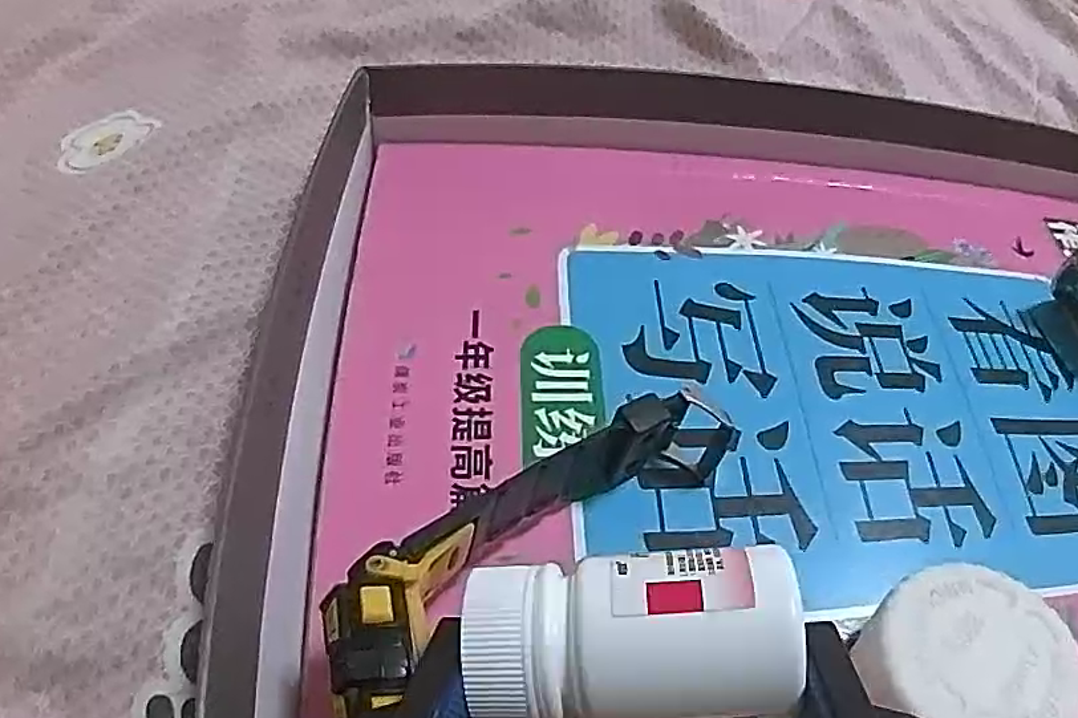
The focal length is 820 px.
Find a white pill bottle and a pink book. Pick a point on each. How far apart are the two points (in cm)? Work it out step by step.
White pill bottle: pixel (647, 643), depth ≈ 10.4 cm
Pink book: pixel (448, 238), depth ≈ 22.4 cm
Difference in the image plane ≈ 10.0 cm
Depth difference = 22.4 − 10.4 = 12.0 cm
Distance = √(difference in the image plane² + depth difference²) = √(10.0² + 12.0²) = 15.6 cm
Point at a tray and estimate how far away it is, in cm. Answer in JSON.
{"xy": [288, 384], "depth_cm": 17.0}
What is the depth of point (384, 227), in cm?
22.2
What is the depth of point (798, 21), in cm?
32.7
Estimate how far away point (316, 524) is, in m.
0.171
